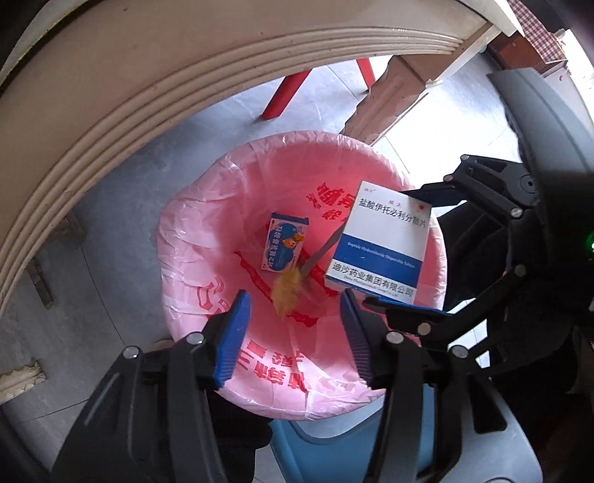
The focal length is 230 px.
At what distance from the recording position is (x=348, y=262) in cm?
14.3

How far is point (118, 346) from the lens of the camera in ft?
1.141

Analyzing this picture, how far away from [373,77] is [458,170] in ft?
1.522

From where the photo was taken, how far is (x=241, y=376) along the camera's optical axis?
174 mm

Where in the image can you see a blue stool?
(334, 446)

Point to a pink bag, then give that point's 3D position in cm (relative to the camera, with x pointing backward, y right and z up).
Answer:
(193, 238), at (-17.0, -8.3, 0.1)

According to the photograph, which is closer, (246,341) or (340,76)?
(246,341)

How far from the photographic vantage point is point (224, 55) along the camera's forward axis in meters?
0.062

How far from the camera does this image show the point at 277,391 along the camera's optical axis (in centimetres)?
17.6

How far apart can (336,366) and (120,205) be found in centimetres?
50.1

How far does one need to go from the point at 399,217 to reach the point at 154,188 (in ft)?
1.498

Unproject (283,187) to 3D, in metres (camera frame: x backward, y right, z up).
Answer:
(-0.251, -0.015, 0.059)

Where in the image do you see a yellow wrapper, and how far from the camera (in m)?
(286, 294), 0.409 m

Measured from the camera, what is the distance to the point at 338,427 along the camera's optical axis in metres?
0.405

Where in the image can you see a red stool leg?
(284, 93)

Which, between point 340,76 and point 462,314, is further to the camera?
point 340,76

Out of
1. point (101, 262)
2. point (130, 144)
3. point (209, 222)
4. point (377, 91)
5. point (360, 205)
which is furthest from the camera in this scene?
point (101, 262)

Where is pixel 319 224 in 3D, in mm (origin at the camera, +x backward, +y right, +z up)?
(-341, 34, 23)

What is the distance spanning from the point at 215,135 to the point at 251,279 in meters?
0.315

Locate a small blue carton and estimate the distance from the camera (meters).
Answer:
(284, 245), 0.379 meters

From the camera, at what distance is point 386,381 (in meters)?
0.066

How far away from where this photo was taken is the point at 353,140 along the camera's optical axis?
0.187 m
